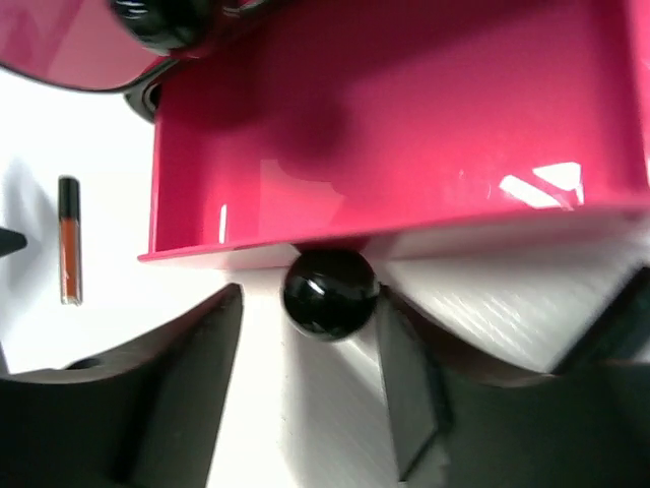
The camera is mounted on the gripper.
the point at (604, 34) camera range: 103 mm
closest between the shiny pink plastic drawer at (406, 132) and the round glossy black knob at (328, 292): the round glossy black knob
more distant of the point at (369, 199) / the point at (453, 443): the point at (369, 199)
